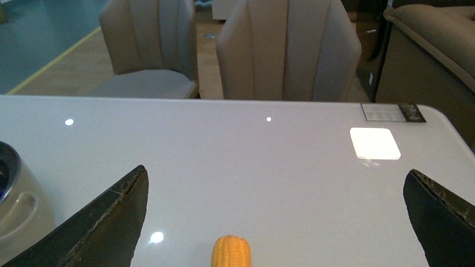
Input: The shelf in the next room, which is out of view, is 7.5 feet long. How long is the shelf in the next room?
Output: 7.5 feet
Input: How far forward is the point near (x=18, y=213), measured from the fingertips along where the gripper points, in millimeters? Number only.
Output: 184
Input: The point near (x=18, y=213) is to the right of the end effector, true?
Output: No.
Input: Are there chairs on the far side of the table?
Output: Yes, there are.
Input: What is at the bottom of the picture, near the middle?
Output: It is a small orange object with a rounded top, lying on the table.
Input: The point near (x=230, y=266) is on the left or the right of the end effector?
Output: left
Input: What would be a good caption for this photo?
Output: Gripper above a white table with chairs behind
